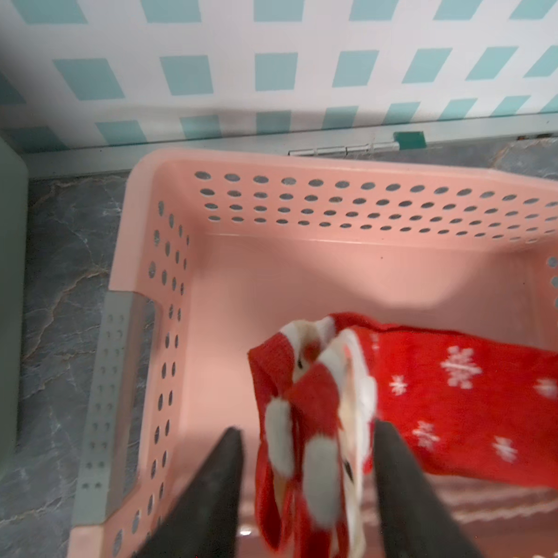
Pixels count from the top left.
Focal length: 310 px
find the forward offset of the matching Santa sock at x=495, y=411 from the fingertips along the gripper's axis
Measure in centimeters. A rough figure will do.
8 centimetres.
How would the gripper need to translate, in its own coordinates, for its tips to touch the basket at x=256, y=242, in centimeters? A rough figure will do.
Left 3 centimetres, up 0 centimetres, forward 15 centimetres.
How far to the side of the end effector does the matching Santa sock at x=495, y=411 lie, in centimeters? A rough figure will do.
Right 12 centimetres.
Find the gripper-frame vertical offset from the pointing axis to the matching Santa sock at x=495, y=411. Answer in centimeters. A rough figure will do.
Down 8 centimetres.
